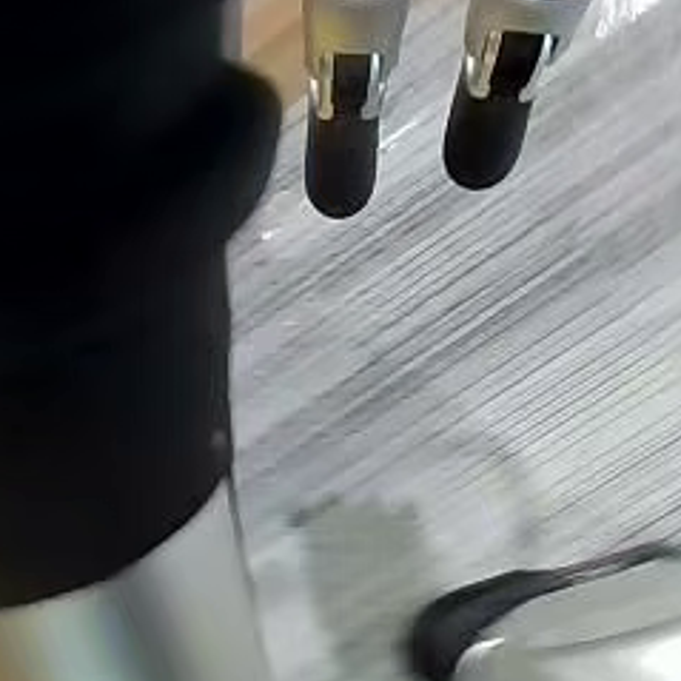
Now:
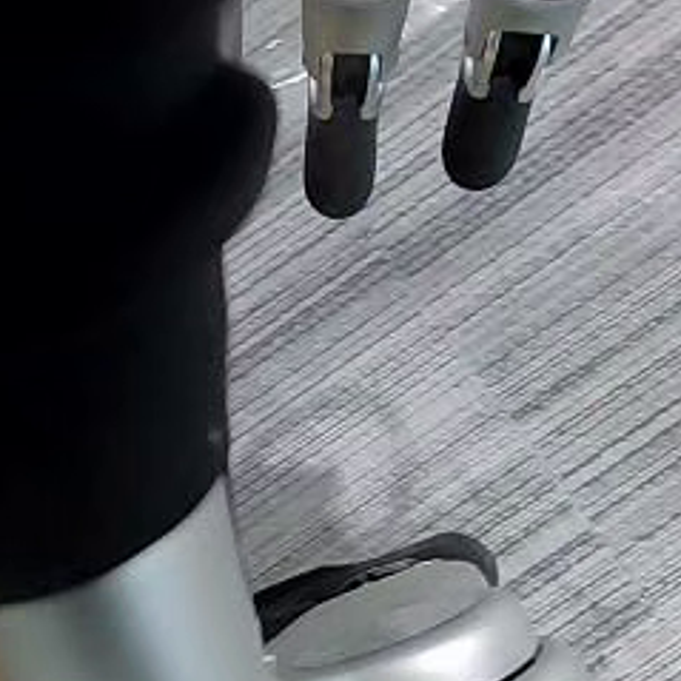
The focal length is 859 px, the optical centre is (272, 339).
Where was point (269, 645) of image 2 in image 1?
[476, 643]
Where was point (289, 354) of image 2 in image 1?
[486, 354]
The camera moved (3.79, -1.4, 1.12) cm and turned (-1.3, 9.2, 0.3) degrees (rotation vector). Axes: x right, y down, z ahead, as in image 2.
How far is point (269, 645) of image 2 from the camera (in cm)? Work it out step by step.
Same point in image 1: (476, 643)
Lens distortion: small
Without the rotation = (476, 643) rotated by (1.3, -9.2, -0.3) degrees = (335, 613)
Disparity in x = 335 - 269 = 66 px
Pixels from centre = 335 - 272 = 63 px
Depth = (focal length * move right - pixels from centre * move ahead) / disparity = (859 * 3.79 - 63 * 1.12) / 66 = (3255.61 - 70.56) / 66 = 3185.05 / 66 = 48.3 cm
